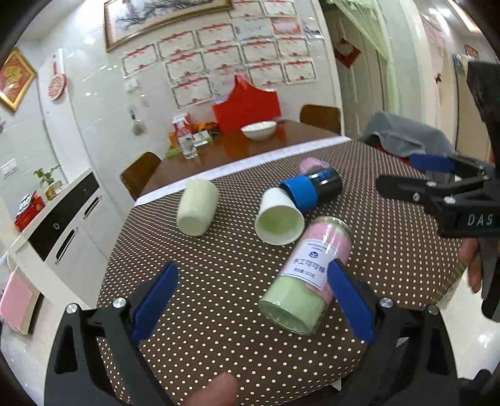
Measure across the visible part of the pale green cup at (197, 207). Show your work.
Actual size: about 7.4 cm
Opposite edges: (179, 202), (215, 213)
Size in the image = sqrt((215 - 179)^2 + (213 - 202)^2) = 38 px
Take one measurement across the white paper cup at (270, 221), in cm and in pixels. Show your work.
Actual size: about 7.4 cm
Opposite edges: (256, 232), (295, 205)
Size in the image = sqrt((295 - 256)^2 + (232 - 205)^2) = 47 px
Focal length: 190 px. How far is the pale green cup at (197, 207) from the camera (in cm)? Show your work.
Depth = focal length * actual size / size in the image = 190 * 7.4 / 38 = 37.0 cm
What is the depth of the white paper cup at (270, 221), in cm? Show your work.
Depth = focal length * actual size / size in the image = 190 * 7.4 / 47 = 29.9 cm
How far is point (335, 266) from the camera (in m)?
0.10
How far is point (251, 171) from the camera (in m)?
0.57
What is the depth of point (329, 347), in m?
0.16
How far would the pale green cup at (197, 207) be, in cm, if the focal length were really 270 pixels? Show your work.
Depth = focal length * actual size / size in the image = 270 * 7.4 / 38 = 52.6 cm
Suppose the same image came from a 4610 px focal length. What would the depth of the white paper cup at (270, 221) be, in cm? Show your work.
Depth = focal length * actual size / size in the image = 4610 * 7.4 / 47 = 725.8 cm
